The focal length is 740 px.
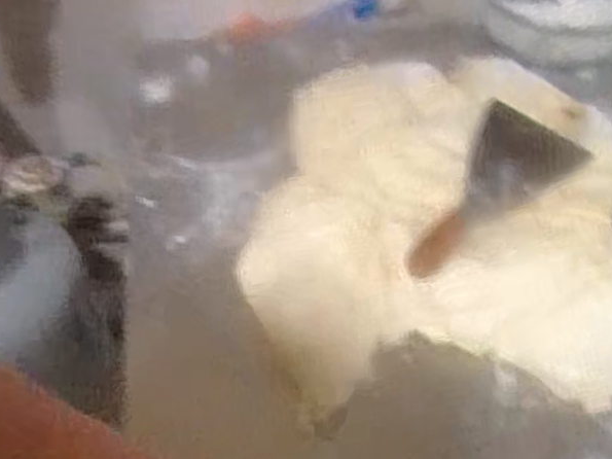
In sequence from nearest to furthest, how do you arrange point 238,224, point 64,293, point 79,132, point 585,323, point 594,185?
point 585,323 → point 594,185 → point 238,224 → point 64,293 → point 79,132

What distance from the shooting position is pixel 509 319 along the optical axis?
60.8 cm

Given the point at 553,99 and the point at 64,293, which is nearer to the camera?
the point at 553,99

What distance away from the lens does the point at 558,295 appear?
59.3 cm

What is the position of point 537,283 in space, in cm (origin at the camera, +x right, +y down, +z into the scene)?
(18.8, 4.4, 59.7)

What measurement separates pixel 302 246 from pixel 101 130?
2.186 feet

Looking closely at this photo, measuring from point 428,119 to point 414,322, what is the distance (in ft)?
0.67

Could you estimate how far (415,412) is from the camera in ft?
1.99

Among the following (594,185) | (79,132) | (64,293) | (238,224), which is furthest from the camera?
(79,132)

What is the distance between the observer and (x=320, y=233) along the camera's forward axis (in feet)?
2.23

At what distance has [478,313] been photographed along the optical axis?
613mm

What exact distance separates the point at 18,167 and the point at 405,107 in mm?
602

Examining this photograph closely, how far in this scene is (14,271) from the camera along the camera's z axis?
109.1 centimetres

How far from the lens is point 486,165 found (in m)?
0.68

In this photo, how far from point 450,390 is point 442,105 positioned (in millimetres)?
278

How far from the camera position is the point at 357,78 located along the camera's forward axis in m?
0.85

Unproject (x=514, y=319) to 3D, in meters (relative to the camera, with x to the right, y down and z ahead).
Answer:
(0.172, 0.074, 0.606)

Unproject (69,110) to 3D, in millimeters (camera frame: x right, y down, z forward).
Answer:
(-381, -192, 1212)

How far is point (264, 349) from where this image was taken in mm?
640

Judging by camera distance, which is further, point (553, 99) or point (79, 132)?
point (79, 132)

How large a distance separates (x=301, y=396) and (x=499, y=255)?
203 millimetres

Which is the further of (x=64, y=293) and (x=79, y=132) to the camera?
(x=79, y=132)

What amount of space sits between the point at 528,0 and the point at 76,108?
0.71 metres
